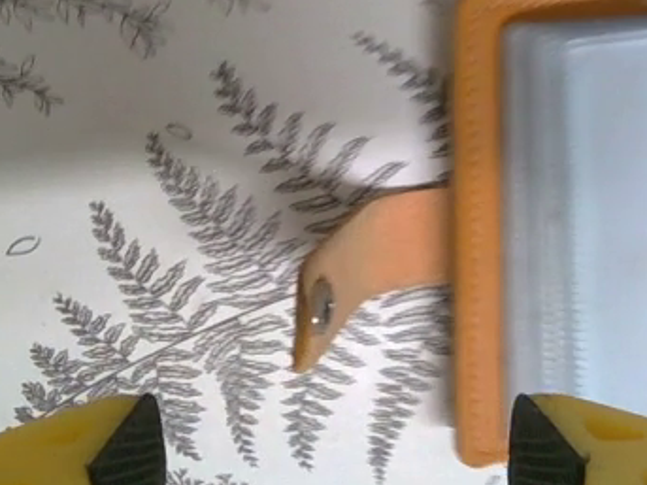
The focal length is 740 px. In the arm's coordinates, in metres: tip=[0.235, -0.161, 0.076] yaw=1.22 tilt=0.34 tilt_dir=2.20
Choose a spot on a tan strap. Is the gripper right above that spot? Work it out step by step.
Tan strap: at (391, 244)
Spot straight below the gripper: (278, 269)
Gap right in the picture ≈ 0.025 m
Gap up in the picture ≈ 0.005 m
Picture right, in the arm's axes = (cos(yaw), sin(yaw)) = (cos(1.22), sin(1.22)) = (0.344, 0.939)
Picture up, in the arm's axes = (-sin(yaw), cos(yaw)) = (-0.939, 0.344)
Move = gap right × picture right + gap up × picture up = 0.025 × (0.344, 0.939) + 0.005 × (-0.939, 0.344) = (0.004, 0.025) m
Goal = tip + move = (0.235, -0.161) + (0.004, 0.025) = (0.239, -0.136) m
Length of the move = √(0.004² + 0.025²) = 0.025 m
Lined up (within 0.02 m)? 0.025 ≥ 0.02, so no
